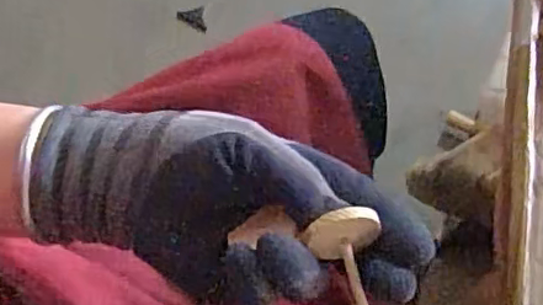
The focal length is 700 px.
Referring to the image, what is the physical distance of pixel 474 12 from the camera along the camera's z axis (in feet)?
3.804

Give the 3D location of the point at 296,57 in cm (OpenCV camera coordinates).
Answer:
(2.1, -7.8, 58.4)

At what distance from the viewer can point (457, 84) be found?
113.7cm

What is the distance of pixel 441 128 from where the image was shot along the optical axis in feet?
3.724

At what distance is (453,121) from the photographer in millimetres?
1130

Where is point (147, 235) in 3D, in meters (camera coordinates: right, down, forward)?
(-0.059, 0.040, 0.344)

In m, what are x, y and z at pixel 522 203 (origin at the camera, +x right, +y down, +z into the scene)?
(0.156, 0.031, 0.421)

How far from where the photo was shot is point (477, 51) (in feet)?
3.733

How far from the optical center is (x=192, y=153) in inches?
12.70

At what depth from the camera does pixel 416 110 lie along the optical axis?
1.156 metres

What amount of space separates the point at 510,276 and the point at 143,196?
0.222 m

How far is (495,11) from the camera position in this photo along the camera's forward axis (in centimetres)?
114.1

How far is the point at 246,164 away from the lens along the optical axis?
0.321 meters
